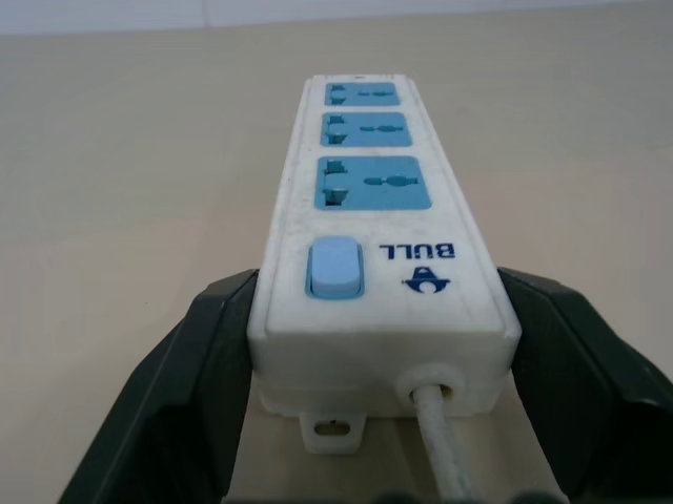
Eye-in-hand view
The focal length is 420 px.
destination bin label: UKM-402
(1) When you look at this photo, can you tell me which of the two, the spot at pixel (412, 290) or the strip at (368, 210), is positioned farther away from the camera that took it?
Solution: The strip at (368, 210)
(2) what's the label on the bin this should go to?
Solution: it should go to the bin labelled UKM-402.
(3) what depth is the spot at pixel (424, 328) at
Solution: 80mm
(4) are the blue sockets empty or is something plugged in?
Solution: all empty
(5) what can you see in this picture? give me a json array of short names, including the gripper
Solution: ["power strip", "white cable", "black gripper fingers", "beige tabletop"]
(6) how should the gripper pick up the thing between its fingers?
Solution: grip it firmly by both sides of the body and don't pull on the cord.
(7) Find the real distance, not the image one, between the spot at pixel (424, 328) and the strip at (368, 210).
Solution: 41mm
